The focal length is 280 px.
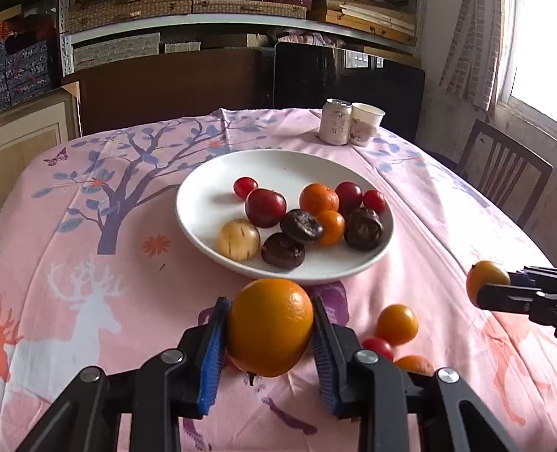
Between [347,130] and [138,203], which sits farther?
[347,130]

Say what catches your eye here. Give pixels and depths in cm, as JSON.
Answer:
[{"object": "white plate", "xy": [210, 207], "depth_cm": 32.4}, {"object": "small orange", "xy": [396, 324], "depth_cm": 19.9}]

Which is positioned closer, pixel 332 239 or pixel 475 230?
pixel 332 239

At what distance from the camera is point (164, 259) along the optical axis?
26.4 cm

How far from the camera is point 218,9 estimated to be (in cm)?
87.9

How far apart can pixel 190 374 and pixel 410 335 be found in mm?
192

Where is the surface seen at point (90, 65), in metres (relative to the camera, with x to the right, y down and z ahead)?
(-0.785, -0.699, 0.819)

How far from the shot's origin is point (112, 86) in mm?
888

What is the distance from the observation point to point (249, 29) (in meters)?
1.077

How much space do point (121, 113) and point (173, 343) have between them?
111.1cm

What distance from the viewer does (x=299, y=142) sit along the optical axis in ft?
1.765

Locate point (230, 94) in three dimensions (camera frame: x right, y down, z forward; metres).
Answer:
(-0.208, -0.586, 1.113)

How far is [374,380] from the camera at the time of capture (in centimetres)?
6.6

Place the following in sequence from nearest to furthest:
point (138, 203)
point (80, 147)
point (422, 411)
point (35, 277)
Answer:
point (422, 411), point (35, 277), point (138, 203), point (80, 147)

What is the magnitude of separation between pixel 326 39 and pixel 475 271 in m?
1.490

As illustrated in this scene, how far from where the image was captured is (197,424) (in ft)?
0.489

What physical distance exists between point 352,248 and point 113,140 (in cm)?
50.6

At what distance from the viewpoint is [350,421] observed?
0.524ft
